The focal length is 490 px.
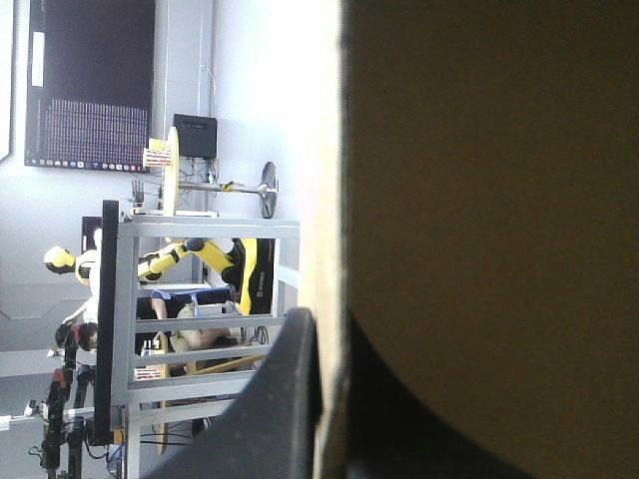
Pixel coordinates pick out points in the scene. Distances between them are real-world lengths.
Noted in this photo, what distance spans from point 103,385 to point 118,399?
0.099 meters

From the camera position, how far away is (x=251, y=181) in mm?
4496

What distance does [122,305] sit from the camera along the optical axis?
1.690 metres

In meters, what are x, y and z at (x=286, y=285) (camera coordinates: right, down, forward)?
(-0.186, 0.446, 3.086)

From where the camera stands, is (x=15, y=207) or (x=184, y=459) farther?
(x=15, y=207)

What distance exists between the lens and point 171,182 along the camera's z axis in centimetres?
336.6

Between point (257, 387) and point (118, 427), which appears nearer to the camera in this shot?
point (257, 387)

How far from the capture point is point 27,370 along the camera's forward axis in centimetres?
525.9

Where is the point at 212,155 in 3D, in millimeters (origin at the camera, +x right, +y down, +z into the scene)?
(-1208, -698, 5761)

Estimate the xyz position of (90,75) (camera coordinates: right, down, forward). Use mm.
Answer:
(-2498, -1551, 5525)

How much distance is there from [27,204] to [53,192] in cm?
28.2

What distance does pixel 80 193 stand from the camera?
553.6 centimetres

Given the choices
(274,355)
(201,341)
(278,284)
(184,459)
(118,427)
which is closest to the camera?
(184,459)

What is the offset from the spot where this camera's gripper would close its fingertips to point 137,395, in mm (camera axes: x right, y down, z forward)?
(-624, 601, 1617)

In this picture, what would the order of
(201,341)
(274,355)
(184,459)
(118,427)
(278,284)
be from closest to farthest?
(184,459) < (274,355) < (118,427) < (278,284) < (201,341)

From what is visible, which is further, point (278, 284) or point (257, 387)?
point (278, 284)

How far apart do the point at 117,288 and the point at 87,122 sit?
14.668 ft

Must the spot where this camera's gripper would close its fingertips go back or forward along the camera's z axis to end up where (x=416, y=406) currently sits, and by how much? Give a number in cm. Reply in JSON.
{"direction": "back", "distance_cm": 4.5}

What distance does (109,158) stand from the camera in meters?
5.619

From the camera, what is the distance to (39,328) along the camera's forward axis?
541.8 centimetres

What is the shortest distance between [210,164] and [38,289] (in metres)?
2.304

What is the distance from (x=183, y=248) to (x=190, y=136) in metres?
2.535

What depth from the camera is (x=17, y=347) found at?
536.9 cm

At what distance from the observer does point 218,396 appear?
1891 mm

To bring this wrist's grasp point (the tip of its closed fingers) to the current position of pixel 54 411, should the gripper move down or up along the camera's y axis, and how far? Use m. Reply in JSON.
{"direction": "down", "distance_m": 0.684}

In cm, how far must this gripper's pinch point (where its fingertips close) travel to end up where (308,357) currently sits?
2.8

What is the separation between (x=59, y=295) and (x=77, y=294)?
17.8 centimetres
